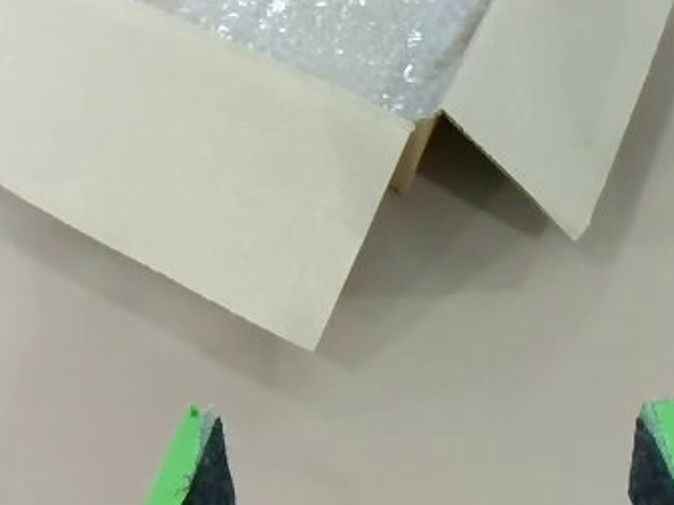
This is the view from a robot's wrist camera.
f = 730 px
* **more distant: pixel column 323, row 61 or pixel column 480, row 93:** Pixel column 323, row 61.
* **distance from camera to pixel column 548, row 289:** 41.1 centimeters.
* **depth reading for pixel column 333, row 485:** 38.5 centimeters.
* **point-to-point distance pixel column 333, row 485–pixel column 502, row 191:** 19.7 centimeters.
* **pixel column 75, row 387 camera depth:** 39.6 centimeters.
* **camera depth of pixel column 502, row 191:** 42.5 centimeters.
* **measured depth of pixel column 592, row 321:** 40.6 centimeters.
